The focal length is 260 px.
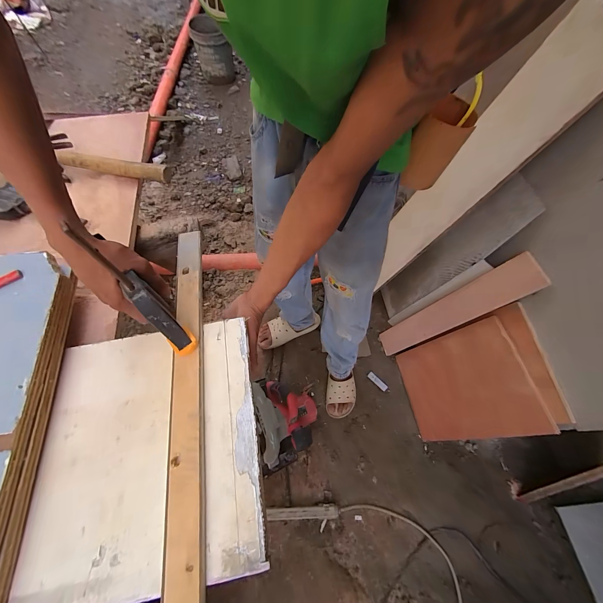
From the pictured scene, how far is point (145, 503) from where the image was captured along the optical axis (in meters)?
0.299

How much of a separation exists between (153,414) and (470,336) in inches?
32.79

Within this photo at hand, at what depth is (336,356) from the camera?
33.68 inches

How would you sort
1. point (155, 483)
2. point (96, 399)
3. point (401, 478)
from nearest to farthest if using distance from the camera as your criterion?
point (155, 483), point (96, 399), point (401, 478)

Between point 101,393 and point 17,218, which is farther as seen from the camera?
point 17,218

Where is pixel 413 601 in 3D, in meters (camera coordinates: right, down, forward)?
(0.298, 0.802, 0.684)

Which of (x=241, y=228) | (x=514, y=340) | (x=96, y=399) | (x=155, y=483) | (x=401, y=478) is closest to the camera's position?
(x=155, y=483)

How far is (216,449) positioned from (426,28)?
432mm

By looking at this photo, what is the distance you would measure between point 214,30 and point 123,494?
2641 mm

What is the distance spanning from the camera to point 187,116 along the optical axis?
5.835 feet

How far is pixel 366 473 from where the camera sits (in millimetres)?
838

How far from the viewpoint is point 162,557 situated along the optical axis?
0.272m

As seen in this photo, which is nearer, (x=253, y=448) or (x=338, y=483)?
(x=253, y=448)

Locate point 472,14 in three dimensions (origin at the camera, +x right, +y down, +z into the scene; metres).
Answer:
(0.089, -0.149, 0.133)

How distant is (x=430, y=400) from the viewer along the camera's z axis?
86.2 cm

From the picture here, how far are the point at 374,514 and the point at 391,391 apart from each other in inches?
14.77

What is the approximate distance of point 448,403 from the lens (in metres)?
0.816

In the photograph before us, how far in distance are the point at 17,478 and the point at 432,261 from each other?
1048 millimetres

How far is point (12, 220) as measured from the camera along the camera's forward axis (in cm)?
51.7

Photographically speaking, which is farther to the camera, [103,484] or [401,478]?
[401,478]

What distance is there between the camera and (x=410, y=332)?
0.958 meters

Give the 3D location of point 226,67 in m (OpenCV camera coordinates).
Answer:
(-0.587, -1.844, 2.017)

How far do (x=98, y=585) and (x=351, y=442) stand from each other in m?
0.751
